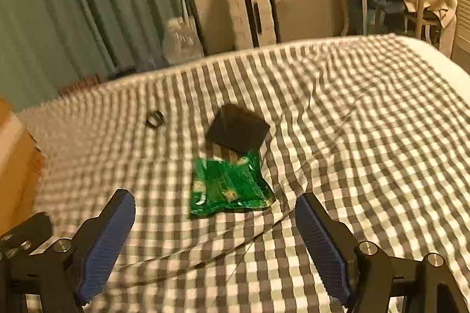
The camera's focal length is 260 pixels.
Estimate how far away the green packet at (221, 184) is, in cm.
26.7
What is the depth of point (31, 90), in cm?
113.8
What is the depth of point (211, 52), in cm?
202.7
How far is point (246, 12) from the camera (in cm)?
147.4
